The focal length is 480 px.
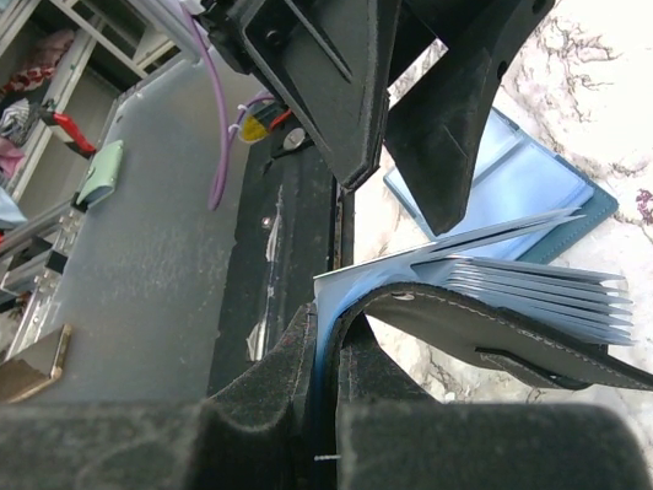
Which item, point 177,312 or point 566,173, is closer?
point 566,173

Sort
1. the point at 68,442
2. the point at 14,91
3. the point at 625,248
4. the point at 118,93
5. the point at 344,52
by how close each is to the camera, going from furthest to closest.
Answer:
1. the point at 118,93
2. the point at 14,91
3. the point at 625,248
4. the point at 344,52
5. the point at 68,442

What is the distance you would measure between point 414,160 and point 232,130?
18.21 inches

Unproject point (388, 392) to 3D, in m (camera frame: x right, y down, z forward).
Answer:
(0.011, 0.025, 0.082)

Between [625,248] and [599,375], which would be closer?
[599,375]

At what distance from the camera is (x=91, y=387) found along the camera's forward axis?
1.798 ft

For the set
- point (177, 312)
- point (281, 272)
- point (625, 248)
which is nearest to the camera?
point (625, 248)

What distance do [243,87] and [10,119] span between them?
1.962 meters

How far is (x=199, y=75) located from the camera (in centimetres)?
80.7

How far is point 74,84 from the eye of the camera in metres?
2.417

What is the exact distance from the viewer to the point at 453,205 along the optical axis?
0.663 feet

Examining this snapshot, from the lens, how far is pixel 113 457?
0.105 feet

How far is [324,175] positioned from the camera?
47.5 centimetres

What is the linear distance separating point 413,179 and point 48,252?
0.720 metres

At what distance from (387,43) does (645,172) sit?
0.214 m

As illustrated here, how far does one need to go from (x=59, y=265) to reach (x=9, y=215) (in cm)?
135.7

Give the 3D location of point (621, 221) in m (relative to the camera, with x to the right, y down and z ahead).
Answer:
(0.177, -0.014, 0.276)

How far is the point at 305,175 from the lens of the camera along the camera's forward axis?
0.493 m

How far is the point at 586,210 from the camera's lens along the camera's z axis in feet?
0.944

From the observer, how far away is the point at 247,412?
72 millimetres

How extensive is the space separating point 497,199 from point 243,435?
0.310m

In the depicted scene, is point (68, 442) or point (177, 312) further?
point (177, 312)

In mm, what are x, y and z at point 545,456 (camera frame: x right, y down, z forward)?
(14, 14, 30)
